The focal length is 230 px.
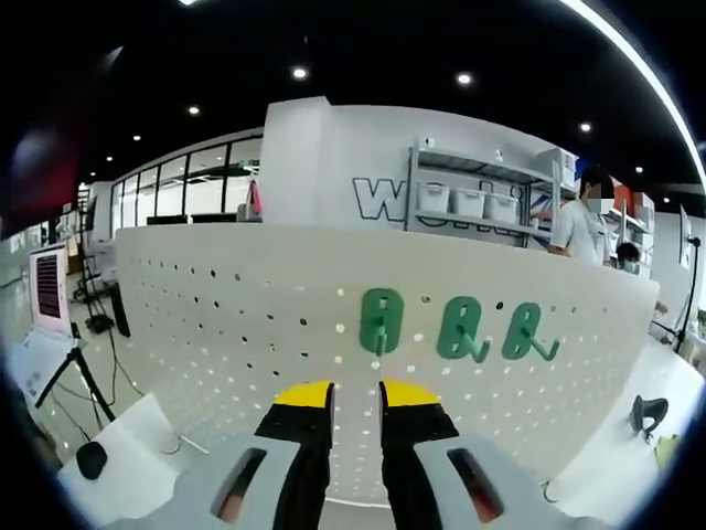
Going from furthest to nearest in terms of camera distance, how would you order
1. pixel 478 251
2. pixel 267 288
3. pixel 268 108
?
pixel 268 108
pixel 267 288
pixel 478 251

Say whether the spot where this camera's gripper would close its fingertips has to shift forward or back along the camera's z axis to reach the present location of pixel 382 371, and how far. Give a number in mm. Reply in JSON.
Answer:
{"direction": "forward", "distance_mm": 24}

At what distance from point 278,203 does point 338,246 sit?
243.8 centimetres

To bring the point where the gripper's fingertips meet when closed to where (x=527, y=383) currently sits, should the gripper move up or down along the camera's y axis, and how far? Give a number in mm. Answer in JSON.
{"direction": "down", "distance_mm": 36}

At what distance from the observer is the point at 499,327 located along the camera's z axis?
0.435ft

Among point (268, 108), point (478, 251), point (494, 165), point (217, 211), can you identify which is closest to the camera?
point (478, 251)

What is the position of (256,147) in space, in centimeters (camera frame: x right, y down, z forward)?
(-151.2, -190.5, 292.8)

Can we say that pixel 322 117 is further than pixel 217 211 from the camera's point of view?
No

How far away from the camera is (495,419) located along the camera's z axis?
149 millimetres

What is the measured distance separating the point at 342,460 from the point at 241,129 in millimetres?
4042

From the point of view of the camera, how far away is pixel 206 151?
3051mm

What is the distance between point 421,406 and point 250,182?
8.531ft

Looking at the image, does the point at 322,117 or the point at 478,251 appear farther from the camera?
the point at 322,117

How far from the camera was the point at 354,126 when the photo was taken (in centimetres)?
229.8

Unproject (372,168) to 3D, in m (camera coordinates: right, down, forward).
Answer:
(0.172, -1.143, 2.361)

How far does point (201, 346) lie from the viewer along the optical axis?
17.8cm

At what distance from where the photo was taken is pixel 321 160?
90.02 inches

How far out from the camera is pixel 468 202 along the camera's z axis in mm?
1787

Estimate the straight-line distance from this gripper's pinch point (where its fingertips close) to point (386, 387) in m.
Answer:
0.03

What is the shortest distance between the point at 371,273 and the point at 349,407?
0.11 metres

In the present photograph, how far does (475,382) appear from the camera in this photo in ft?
0.47

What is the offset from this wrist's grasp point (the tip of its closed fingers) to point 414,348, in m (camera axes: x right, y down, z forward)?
(0.027, -0.006, 0.017)

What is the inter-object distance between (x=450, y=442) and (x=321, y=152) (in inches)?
102.71

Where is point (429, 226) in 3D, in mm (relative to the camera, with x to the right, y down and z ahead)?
(787, -500, 2396)

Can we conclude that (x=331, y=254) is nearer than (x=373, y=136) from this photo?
Yes

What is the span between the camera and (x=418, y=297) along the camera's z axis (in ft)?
0.45

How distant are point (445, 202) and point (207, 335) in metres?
2.01
